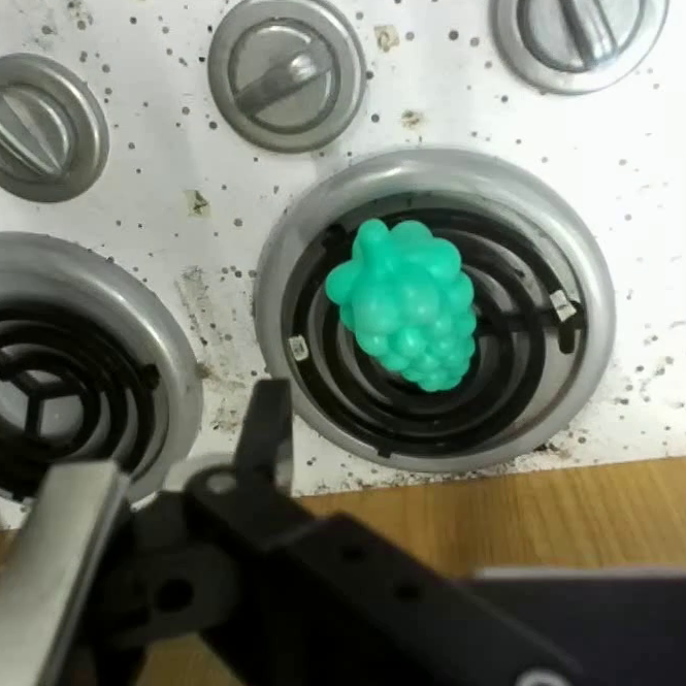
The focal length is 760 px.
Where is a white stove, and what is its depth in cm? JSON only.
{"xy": [152, 182], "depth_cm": 28.1}
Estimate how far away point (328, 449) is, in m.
0.33
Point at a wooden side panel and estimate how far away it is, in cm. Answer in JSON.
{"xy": [554, 500], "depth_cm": 30.2}
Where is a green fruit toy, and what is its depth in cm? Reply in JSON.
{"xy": [409, 303], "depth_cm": 22.5}
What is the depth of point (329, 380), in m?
0.29
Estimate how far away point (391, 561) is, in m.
0.09
